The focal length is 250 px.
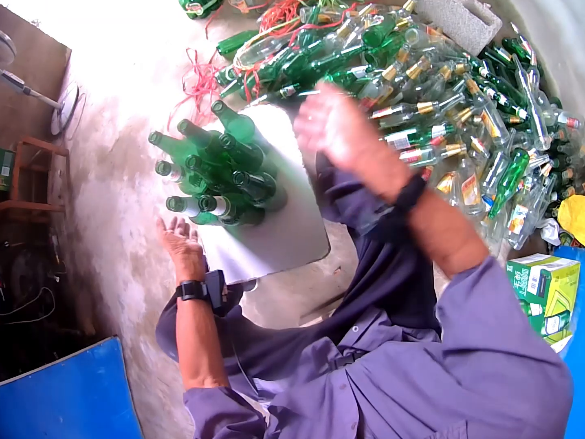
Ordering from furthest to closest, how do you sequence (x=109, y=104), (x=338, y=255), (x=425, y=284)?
(x=109, y=104), (x=338, y=255), (x=425, y=284)

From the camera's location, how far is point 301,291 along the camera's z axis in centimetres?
83.6

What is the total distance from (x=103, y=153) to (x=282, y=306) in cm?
115.9

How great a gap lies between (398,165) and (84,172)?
1.502 metres

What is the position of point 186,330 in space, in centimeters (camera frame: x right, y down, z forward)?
(-18.0, 18.8, 36.9)

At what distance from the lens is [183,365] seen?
0.330m

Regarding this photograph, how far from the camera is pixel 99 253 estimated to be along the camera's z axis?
38.71 inches

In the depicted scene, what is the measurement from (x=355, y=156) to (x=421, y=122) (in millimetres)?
620

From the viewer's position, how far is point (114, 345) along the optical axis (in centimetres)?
89.2

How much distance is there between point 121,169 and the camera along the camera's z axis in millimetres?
978

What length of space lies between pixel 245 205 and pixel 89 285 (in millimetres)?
1121

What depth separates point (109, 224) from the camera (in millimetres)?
972

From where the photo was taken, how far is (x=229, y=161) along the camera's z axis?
19.27 inches

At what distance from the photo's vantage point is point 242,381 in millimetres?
412

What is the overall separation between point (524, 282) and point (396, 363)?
728 mm

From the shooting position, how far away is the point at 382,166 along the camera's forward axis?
0.279m

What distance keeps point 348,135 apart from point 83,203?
1416 millimetres

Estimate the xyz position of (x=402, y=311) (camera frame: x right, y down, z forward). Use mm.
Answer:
(190, 162, 389)

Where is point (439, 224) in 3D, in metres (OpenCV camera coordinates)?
(0.181, 0.008, 0.273)

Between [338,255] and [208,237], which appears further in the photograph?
[338,255]

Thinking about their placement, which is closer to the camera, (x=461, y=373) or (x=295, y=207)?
(x=461, y=373)

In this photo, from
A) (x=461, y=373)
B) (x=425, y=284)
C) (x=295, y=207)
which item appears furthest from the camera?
(x=295, y=207)

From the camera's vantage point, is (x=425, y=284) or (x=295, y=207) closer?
(x=425, y=284)
